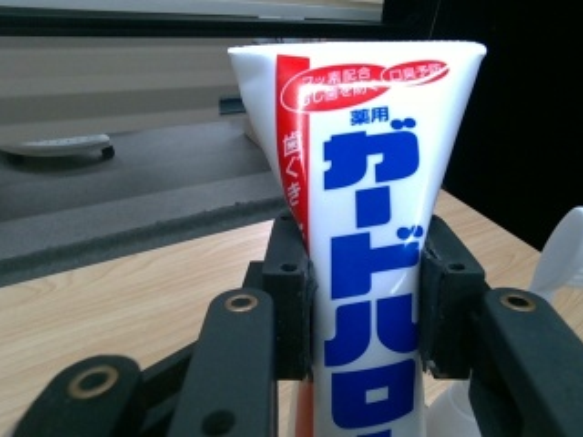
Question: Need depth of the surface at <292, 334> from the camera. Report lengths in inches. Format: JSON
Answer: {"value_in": 3.1}

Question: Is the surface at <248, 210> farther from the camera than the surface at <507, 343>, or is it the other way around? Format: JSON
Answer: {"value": "surface at <248, 210>"}

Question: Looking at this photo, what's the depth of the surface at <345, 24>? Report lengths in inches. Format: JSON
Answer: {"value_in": 43.2}

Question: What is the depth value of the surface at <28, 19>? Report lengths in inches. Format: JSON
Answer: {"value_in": 30.0}

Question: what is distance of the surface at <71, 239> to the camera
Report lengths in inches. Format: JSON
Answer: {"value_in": 50.1}

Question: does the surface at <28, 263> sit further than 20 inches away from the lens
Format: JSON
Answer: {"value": true}

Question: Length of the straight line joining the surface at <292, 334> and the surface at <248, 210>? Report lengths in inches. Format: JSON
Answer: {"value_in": 55.9}

